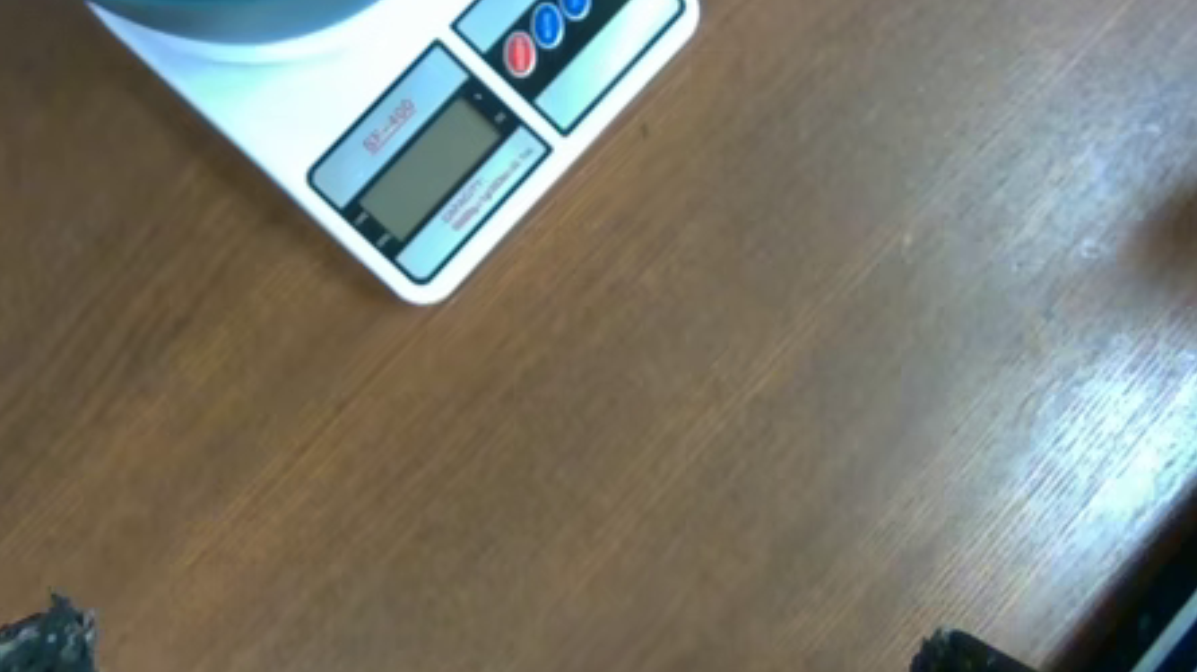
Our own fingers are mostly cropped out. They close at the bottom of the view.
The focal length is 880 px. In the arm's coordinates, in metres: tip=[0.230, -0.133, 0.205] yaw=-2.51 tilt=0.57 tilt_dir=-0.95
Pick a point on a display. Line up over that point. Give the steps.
Display: pixel (402, 197)
Where the gripper would land: (507, 528)
Offset right in the picture ≈ -0.038 m
Offset up in the picture ≈ 0.114 m
Picture right, in the arm's axes = (cos(yaw), sin(yaw)) = (cos(-2.51), sin(-2.51)) = (-0.807, -0.590)
Picture up, in the arm's axes = (-sin(yaw), cos(yaw)) = (0.590, -0.807)
Move = offset right · picture right + offset up · picture up = -0.038 · (-0.807, -0.590) + 0.114 · (0.590, -0.807) = (0.098, -0.070) m
New position = tip + move = (0.230, -0.133) + (0.098, -0.070) = (0.328, -0.203) m
Distance to move = √(0.098² + (-0.070)²) = 0.120 m
Already lined up (within 0.02 m)? 0.120 ≥ 0.02, so no
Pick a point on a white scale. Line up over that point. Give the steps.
White scale: pixel (415, 116)
Where the gripper would land: (507, 528)
Offset right in the picture ≈ -0.033 m
Offset up in the picture ≈ 0.142 m
Picture right, in the arm's axes = (cos(yaw), sin(yaw)) = (cos(-2.51), sin(-2.51)) = (-0.807, -0.590)
Picture up, in the arm's axes = (-sin(yaw), cos(yaw)) = (0.590, -0.807)
Move = offset right · picture right + offset up · picture up = -0.033 · (-0.807, -0.590) + 0.142 · (0.590, -0.807) = (0.110, -0.095) m
New position = tip + move = (0.230, -0.133) + (0.110, -0.095) = (0.340, -0.228) m
Distance to move = √(0.110² + (-0.095)²) = 0.145 m
Already lined up (within 0.02 m)? 0.145 ≥ 0.02, so no
